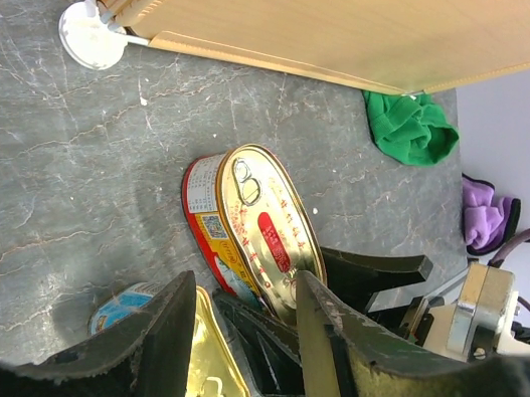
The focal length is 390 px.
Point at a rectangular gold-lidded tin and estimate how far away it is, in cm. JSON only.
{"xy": [247, 218], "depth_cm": 25.8}
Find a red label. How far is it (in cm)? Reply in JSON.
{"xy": [266, 225], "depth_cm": 27.0}
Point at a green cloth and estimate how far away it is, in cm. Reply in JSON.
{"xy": [412, 133], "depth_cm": 47.8}
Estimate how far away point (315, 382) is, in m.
0.104
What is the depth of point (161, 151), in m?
0.259
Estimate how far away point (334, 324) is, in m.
0.093
